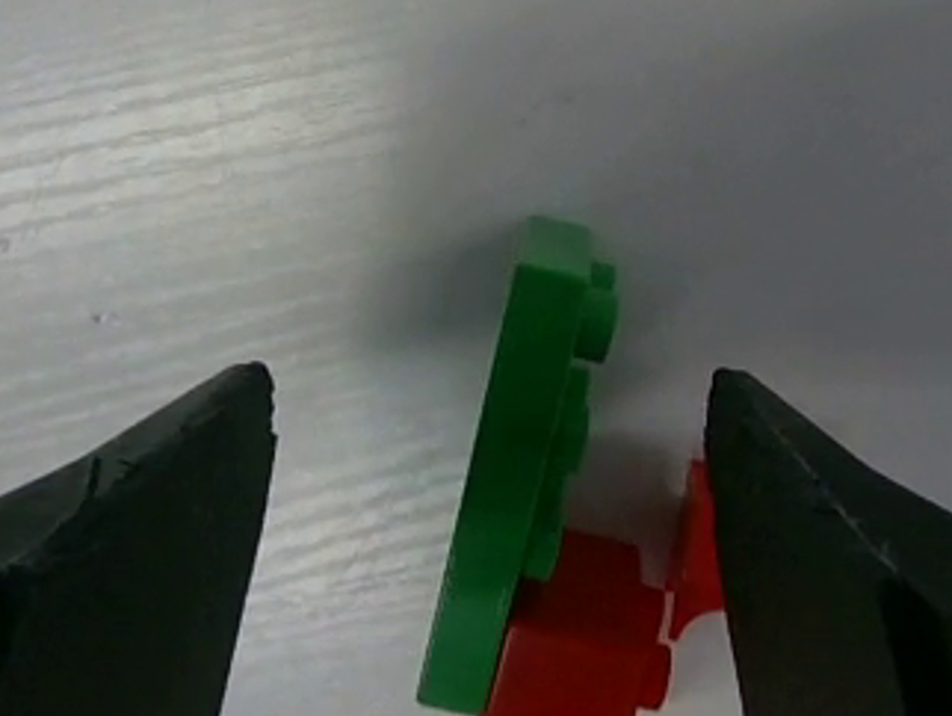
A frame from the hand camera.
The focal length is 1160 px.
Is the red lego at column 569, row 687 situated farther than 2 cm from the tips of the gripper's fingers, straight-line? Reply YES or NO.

YES

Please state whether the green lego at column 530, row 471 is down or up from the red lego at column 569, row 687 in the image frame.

up

